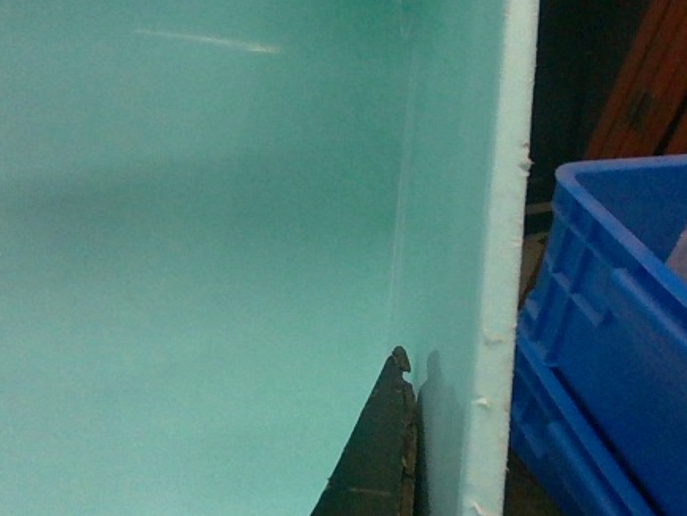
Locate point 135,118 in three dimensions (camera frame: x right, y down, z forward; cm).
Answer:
(-5.9, -4.0, 17.9)

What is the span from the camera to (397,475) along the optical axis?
7.4 cm

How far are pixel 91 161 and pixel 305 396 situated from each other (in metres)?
0.089

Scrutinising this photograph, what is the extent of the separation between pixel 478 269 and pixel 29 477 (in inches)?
5.54

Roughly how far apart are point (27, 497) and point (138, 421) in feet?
0.107

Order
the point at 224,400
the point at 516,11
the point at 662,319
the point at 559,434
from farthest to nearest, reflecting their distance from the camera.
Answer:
the point at 559,434 → the point at 662,319 → the point at 224,400 → the point at 516,11

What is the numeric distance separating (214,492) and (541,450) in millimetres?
426

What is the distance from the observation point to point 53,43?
17.9 centimetres

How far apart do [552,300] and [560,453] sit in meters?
0.120

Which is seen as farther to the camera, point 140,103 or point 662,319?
point 662,319

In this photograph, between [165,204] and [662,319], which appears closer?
[165,204]

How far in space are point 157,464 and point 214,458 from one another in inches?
0.57

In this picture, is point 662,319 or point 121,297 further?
point 662,319

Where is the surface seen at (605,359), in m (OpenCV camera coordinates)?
(0.194, 0.075, 0.468)

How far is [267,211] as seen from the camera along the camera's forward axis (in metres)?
0.176

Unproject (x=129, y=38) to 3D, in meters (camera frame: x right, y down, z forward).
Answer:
(-0.061, -0.062, 0.179)

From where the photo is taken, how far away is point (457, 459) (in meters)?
0.066

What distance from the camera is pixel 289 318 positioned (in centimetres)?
17.1

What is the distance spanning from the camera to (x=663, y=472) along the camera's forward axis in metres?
0.429

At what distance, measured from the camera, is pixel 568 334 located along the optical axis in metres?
0.511

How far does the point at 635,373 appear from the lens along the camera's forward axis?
1.427ft

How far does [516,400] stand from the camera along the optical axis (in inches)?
22.41

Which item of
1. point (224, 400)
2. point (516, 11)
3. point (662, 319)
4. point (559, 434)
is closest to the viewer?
point (516, 11)
